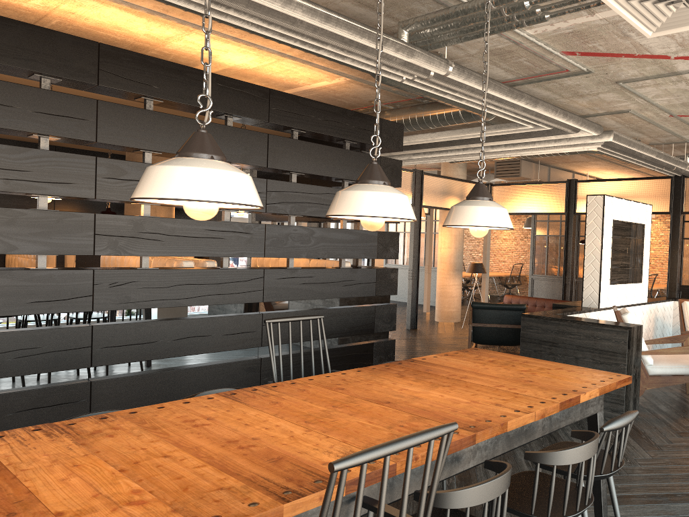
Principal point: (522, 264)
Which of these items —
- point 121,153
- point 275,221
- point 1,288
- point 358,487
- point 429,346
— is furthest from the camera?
point 121,153

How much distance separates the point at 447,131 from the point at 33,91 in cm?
369

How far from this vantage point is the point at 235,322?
4.65 metres

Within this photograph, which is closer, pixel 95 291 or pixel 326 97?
pixel 95 291

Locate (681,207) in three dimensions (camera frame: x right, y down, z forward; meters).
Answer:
(2.51, -0.89, 8.85)

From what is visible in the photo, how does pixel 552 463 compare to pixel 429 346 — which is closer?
pixel 552 463

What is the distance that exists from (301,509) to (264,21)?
2921 millimetres

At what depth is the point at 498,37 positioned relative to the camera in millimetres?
4363

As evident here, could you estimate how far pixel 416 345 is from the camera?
8172 millimetres

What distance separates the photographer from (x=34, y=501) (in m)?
1.38

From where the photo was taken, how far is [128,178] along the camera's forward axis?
3977 millimetres

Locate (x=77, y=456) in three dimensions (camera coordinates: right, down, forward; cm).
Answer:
(-132, 57, 166)

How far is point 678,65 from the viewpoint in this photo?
4.84 m

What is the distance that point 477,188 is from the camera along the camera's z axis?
9.11ft

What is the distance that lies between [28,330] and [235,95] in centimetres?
220

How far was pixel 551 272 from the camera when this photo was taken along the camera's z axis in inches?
456

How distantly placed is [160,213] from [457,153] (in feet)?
11.8

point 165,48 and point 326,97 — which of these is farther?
point 326,97

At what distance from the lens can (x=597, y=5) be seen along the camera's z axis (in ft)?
10.7

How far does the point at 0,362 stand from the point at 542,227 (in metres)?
9.12

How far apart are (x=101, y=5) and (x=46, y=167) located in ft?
4.38

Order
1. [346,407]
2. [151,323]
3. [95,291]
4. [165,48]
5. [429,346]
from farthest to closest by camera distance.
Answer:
[429,346] > [165,48] > [151,323] > [95,291] > [346,407]

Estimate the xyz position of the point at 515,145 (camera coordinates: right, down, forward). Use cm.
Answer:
(-9, -147, 692)
